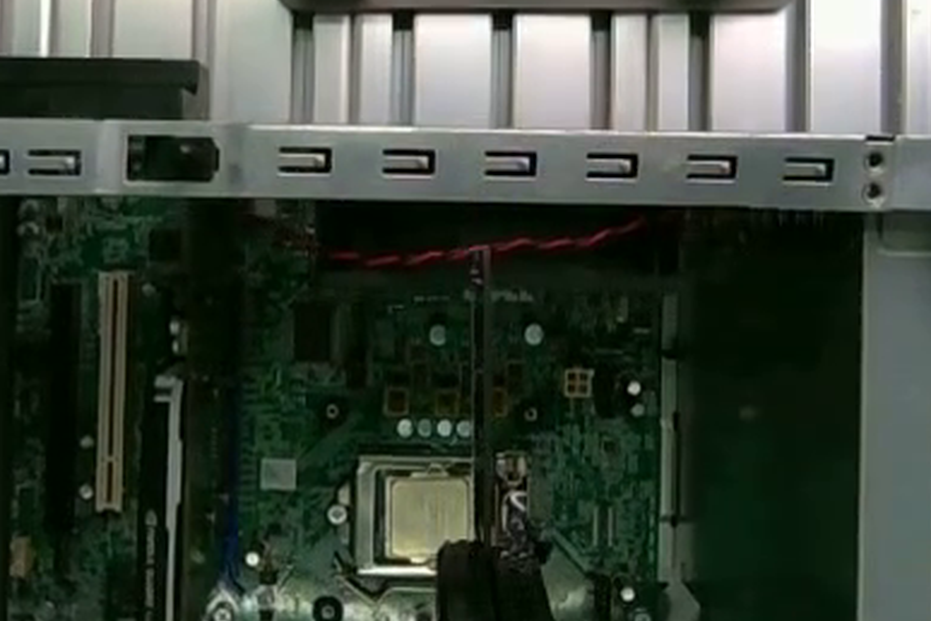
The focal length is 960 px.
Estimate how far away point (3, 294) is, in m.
0.34
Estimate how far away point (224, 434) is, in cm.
32.6
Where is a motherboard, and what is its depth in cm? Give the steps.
Pixel: (268, 492)
Edge pixels: (16, 471), (660, 493)
Apparent size = √((660 - 16)² + (493 - 471)²) = 644 px
Physical size ≈ 24.2 cm
Depth = focal length · physical size / apparent size = 960 · 24.2 / 644 = 36.1 cm
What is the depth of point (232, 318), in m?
0.34
